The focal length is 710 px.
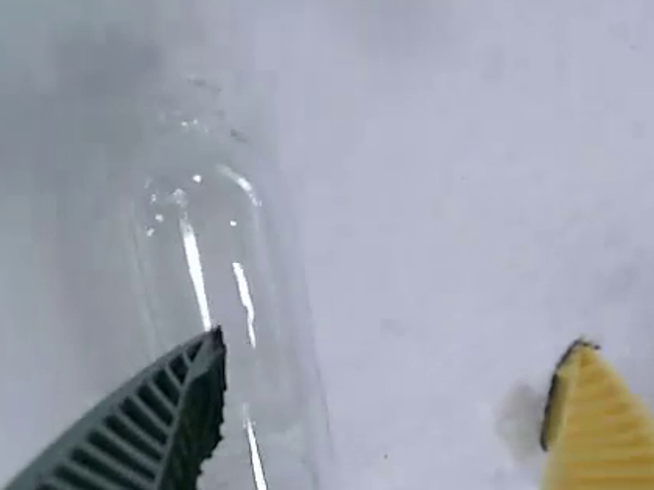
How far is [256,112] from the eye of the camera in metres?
0.162

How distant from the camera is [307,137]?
16.6cm

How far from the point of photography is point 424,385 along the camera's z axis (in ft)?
0.649

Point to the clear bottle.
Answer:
[220, 259]

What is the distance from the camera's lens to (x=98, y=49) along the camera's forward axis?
0.152 meters

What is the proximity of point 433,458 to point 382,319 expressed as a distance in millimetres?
50

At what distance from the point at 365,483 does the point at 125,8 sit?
5.79 inches

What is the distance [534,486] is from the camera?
8.52 inches

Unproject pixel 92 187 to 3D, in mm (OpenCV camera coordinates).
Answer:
(-56, -14, 166)

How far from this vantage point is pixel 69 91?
0.510 feet

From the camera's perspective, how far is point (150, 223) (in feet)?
0.560

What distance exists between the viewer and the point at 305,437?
0.665ft

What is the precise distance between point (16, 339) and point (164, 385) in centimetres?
8.9

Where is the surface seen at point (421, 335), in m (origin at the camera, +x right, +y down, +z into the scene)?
(0.025, 0.024, 0.191)

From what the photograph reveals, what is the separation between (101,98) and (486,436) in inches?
5.51
